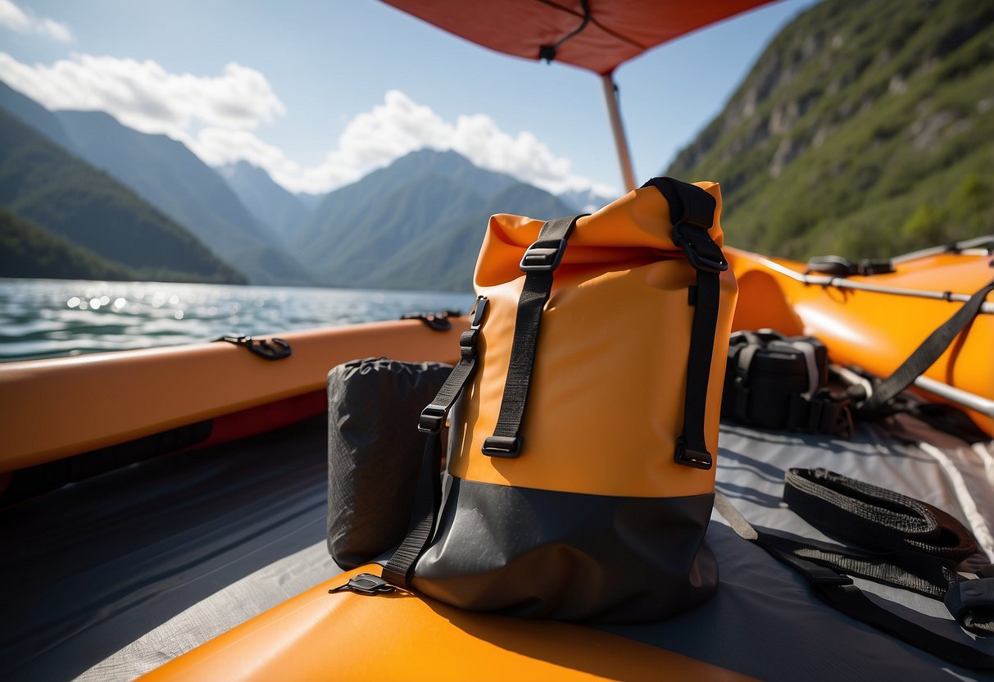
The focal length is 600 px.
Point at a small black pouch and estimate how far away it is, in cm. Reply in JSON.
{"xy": [374, 453], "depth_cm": 72.1}
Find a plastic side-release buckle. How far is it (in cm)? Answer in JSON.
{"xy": [365, 585], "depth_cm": 58.1}
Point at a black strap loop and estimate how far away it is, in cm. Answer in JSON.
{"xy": [705, 305], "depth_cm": 55.4}
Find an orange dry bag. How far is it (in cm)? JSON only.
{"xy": [580, 416], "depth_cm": 54.2}
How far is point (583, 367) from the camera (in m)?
0.550
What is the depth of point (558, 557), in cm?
52.7
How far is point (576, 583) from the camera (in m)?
0.537
